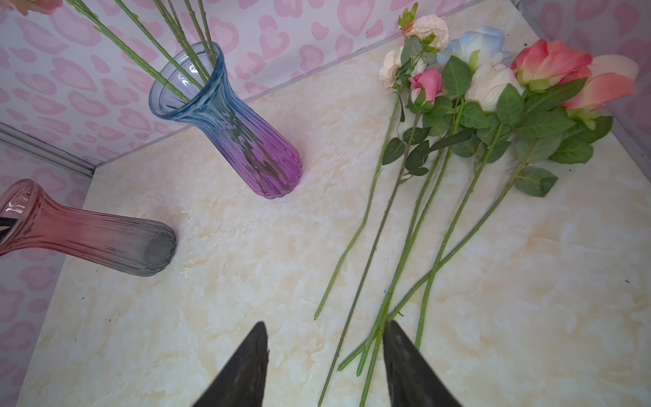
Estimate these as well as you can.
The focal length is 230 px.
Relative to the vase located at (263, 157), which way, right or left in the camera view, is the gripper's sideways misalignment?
right
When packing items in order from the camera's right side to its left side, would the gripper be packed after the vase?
no
